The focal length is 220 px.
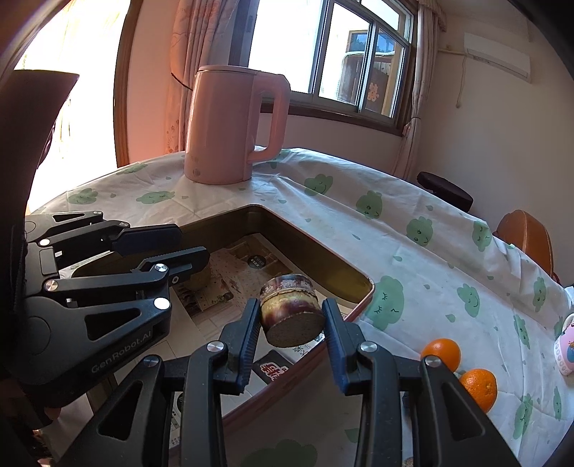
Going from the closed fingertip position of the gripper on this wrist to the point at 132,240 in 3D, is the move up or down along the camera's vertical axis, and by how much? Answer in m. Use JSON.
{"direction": "up", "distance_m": 0.041}

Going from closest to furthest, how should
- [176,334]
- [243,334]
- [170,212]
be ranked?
[243,334] < [176,334] < [170,212]

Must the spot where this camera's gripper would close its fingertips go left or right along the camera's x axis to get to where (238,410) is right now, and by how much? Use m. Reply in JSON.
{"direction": "left", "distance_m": 0.024}

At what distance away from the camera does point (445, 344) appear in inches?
5.12

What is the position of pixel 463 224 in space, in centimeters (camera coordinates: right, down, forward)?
(28.6, -3.7, 27.7)

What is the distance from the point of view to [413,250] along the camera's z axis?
0.28 m

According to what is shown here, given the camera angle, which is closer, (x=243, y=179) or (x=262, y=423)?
(x=262, y=423)

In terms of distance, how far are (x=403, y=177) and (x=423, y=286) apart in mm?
2138

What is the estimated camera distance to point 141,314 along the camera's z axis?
0.07 metres

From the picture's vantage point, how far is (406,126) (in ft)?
5.66

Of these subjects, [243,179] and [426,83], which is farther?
[426,83]

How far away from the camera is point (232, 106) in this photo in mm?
295

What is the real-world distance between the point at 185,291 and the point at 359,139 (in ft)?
5.78

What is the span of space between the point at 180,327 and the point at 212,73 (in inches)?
14.06

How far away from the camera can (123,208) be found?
0.871 ft

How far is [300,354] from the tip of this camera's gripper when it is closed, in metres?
0.04

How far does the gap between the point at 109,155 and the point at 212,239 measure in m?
1.00

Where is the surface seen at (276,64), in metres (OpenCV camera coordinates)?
(-0.076, -1.062, 0.951)

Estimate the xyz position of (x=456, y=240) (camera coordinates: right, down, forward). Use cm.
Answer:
(26.1, -1.0, 27.2)

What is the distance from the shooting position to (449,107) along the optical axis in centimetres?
147.0

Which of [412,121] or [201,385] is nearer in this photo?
[201,385]

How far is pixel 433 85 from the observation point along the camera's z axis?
1.47 m

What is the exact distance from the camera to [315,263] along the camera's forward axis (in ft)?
0.64

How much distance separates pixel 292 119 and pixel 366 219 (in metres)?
1.09

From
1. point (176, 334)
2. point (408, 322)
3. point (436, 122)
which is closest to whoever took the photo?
point (176, 334)

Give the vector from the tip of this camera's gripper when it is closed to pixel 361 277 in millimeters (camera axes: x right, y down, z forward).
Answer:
(53, -14, 30)

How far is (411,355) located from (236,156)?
37.5 centimetres
